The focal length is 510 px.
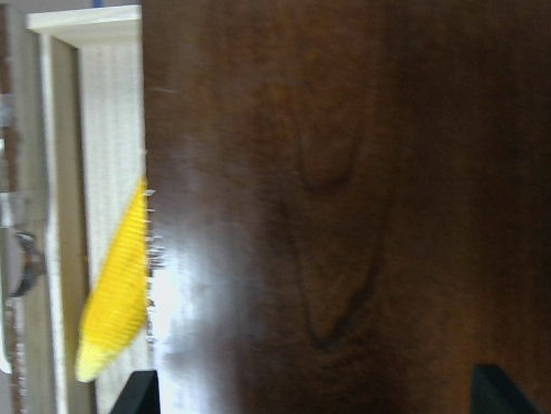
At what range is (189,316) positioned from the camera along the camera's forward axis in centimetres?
29.5

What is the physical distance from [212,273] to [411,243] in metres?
0.116

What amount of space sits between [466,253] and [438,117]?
3.15 inches

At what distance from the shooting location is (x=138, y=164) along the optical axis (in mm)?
383

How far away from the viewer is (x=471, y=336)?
295 millimetres

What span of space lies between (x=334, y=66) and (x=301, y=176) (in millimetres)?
66

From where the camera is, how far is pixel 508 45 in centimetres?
29.2

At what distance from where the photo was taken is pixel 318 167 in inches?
11.55

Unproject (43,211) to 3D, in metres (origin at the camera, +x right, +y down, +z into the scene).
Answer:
(-0.155, 0.003, 0.339)

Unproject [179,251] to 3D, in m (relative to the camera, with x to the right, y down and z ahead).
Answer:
(-0.055, 0.026, 0.294)

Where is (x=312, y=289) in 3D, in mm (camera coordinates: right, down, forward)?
(21, 47, 295)

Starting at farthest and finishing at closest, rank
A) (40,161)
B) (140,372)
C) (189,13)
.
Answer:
(40,161), (189,13), (140,372)

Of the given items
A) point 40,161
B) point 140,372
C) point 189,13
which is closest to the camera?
point 140,372

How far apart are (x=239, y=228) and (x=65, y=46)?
19.6 centimetres

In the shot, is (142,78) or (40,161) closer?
(142,78)

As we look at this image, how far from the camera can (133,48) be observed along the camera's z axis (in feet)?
1.243

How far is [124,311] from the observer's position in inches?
14.21

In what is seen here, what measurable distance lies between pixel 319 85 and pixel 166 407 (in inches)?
8.10

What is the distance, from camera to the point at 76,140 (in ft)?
1.235

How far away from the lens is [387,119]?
0.293 m

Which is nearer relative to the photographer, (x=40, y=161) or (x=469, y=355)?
(x=469, y=355)

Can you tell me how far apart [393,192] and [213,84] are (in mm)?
120

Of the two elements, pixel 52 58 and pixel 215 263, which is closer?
pixel 215 263
